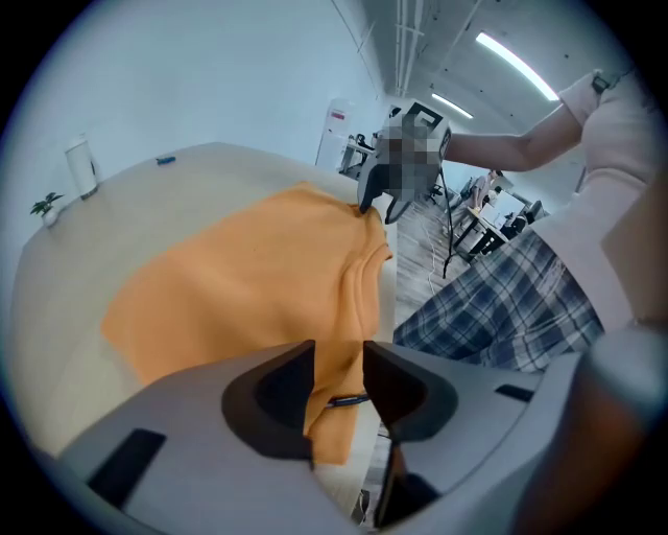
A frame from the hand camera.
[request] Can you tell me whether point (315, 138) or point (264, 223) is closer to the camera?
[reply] point (264, 223)
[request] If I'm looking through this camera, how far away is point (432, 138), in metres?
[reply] roughly 0.17 m
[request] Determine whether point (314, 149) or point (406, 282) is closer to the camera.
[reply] point (406, 282)
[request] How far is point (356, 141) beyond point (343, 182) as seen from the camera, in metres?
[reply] roughly 2.46 m
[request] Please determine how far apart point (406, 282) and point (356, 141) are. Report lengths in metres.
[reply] roughly 3.31 m
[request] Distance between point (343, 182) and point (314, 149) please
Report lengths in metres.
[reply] roughly 1.73 m
